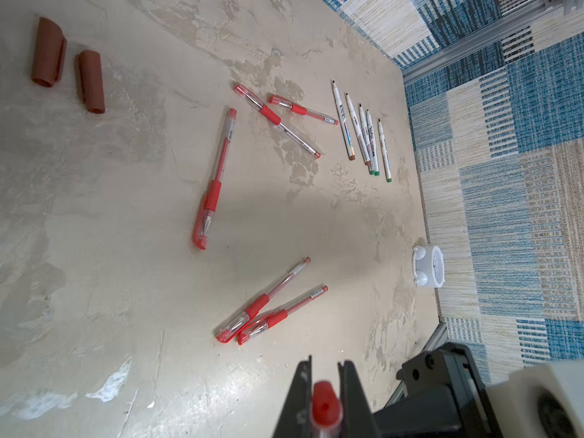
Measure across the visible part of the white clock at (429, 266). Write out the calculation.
Real size ≈ 9.8 cm
Opposite edges: (429, 245), (429, 286)
Size in the image = 286 - 245 = 41 px
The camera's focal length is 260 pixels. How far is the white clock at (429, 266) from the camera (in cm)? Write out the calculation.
Distance = focal length × real size / size in the image = 260 × 9.8 / 41 = 62.1 cm
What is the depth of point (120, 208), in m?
0.21
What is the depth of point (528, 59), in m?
0.62
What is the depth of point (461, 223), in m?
0.75
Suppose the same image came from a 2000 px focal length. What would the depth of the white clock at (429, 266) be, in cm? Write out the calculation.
Distance = focal length × real size / size in the image = 2000 × 9.8 / 41 = 478.0 cm
